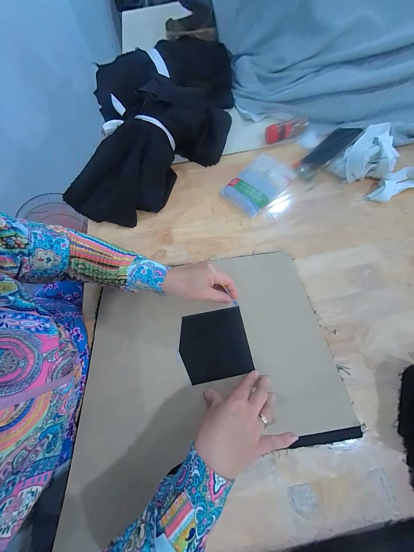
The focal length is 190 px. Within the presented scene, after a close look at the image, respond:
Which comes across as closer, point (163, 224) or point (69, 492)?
point (69, 492)

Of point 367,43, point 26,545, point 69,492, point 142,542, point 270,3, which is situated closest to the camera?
point 142,542

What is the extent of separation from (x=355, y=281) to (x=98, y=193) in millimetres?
600

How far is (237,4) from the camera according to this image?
591mm

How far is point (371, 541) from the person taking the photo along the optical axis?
247 mm

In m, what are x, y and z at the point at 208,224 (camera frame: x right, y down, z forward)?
(0.002, -0.123, 0.443)

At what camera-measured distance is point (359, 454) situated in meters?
0.28

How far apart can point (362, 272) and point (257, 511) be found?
43.4 centimetres

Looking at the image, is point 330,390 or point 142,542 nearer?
point 142,542

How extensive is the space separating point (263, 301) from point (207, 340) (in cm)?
13.0

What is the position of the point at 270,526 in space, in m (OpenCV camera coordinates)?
(0.087, 0.343, 0.255)

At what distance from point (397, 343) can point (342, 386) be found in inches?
5.34

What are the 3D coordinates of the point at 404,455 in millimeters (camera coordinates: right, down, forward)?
(293, 267, 277)

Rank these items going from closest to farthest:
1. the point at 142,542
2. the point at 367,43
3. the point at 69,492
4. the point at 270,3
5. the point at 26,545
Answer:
the point at 142,542 < the point at 69,492 < the point at 367,43 < the point at 270,3 < the point at 26,545

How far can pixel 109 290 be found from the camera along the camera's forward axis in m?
0.37

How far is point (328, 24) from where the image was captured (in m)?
0.46

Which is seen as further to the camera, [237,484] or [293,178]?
[293,178]

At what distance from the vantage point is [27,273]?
0.24 meters

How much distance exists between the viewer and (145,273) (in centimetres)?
30.0

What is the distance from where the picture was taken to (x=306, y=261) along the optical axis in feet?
1.29

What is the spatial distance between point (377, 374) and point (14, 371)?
1.658 ft

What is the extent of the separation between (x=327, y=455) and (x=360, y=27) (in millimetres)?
894

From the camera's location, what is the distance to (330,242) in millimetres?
409
